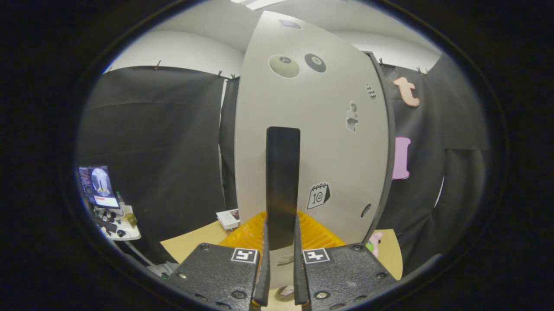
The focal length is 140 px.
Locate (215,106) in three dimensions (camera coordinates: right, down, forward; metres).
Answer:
(-0.596, -0.571, 1.090)

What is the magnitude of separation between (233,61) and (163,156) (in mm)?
1642

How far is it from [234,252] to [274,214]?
64 millimetres

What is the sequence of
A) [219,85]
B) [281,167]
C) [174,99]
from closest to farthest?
[281,167]
[174,99]
[219,85]

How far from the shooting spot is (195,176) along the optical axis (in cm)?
102.1

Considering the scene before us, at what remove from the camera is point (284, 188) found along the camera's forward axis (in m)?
0.123

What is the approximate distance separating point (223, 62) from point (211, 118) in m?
1.065

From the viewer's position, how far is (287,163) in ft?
0.400

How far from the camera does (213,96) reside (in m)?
1.058

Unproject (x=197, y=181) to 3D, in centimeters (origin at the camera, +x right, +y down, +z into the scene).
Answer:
(-70.4, 19.4, 103.4)

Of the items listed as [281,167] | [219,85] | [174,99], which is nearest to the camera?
[281,167]

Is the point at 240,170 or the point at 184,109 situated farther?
the point at 184,109

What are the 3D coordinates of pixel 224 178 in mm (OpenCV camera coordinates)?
(-533, 184, 1255)

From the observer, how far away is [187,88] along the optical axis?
852 millimetres

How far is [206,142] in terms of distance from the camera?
3.517ft

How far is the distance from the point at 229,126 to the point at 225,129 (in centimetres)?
5.8

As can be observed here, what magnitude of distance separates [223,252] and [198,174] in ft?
3.870

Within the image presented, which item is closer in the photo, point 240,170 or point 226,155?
point 240,170

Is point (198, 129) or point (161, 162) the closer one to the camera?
point (161, 162)

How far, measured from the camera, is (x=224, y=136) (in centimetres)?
120.5

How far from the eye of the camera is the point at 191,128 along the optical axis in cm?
95.8

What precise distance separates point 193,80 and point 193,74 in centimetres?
7.6

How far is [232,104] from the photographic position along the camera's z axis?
45.27 inches
